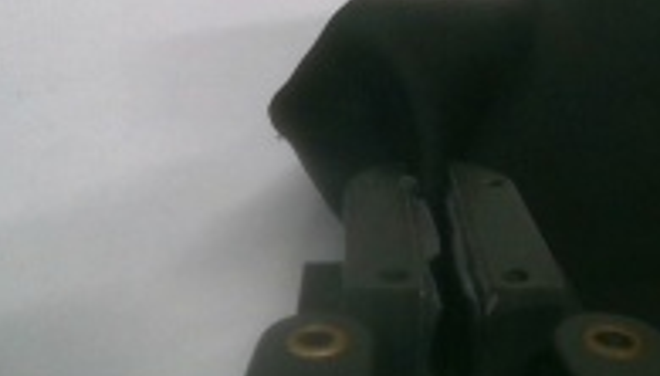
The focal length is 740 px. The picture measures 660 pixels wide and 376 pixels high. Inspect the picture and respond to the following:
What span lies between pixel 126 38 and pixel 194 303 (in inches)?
2.30

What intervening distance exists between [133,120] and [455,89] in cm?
6.2

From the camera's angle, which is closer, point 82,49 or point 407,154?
point 407,154

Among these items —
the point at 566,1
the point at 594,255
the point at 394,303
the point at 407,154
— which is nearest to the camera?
the point at 394,303

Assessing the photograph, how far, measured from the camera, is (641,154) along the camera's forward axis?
0.16 m

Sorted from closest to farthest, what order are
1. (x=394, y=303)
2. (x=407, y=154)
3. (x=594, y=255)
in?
(x=394, y=303) → (x=407, y=154) → (x=594, y=255)

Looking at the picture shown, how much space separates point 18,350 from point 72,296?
12 mm

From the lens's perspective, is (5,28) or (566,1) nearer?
(5,28)

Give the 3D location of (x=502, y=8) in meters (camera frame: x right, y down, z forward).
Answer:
(0.038, -0.039, 0.159)

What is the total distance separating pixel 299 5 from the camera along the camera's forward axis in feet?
0.54

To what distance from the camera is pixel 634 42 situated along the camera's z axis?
0.559 ft

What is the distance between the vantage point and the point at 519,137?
148 millimetres

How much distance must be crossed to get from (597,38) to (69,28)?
0.383 ft

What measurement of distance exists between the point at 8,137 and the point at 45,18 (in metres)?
0.03

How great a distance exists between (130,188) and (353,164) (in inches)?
1.75

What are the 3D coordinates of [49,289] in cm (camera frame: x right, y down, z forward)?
(-4.8, 1.7, 12.8)

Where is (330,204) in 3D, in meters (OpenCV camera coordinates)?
(0.000, 0.003, 0.129)

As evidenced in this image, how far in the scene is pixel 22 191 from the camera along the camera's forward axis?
0.14m

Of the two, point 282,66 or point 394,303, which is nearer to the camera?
point 394,303

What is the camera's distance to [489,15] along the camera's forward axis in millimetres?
153

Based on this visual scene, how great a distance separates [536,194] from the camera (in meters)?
0.14

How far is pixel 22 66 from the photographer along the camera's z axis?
0.480 ft

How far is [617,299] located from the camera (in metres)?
0.13
